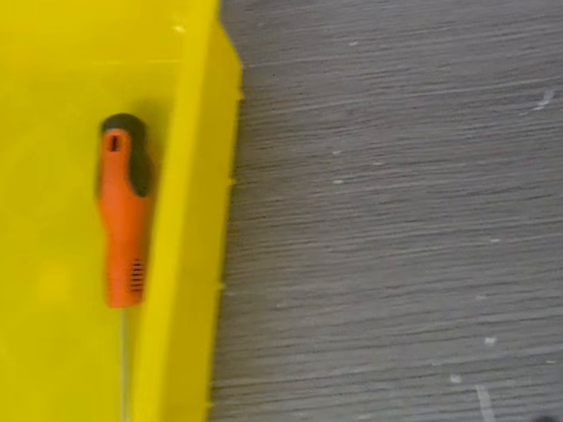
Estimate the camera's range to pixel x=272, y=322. 266 millimeters
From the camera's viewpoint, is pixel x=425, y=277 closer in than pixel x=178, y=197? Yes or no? no
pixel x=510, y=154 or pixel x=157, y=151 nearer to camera pixel x=510, y=154
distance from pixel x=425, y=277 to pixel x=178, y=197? 115 millimeters
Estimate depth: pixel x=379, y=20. 281 millimeters
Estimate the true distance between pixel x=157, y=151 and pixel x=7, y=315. 95 millimeters
